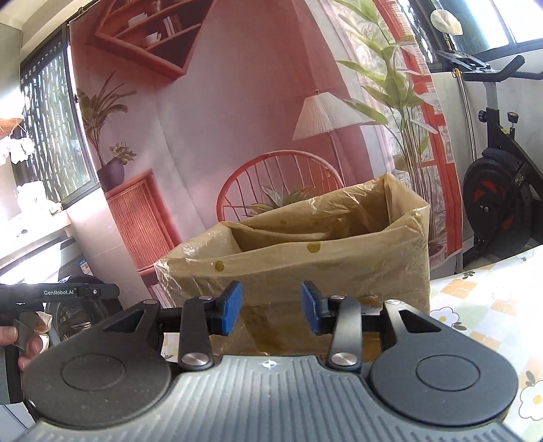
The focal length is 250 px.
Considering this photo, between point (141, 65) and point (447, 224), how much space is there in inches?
46.41

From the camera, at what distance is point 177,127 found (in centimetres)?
64.3

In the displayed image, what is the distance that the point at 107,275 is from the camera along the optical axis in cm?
106.7

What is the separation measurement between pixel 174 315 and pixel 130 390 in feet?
0.151

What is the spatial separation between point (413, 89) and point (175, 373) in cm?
92.8

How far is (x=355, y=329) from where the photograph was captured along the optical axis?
0.069 metres

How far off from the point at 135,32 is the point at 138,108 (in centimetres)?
28.1

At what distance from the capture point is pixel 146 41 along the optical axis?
22.01 inches

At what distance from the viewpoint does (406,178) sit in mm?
736

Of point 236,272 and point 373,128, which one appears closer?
point 236,272

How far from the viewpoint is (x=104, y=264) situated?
1.057m

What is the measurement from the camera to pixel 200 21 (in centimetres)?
55.9

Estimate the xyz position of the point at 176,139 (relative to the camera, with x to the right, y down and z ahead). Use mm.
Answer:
(-260, -236, 651)

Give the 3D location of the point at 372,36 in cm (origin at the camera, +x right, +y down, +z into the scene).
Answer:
(33.5, -60.8, 60.4)

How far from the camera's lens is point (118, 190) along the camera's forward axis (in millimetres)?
664

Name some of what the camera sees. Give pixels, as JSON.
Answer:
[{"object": "exercise bike", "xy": [499, 204]}]

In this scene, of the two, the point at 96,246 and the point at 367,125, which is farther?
the point at 96,246
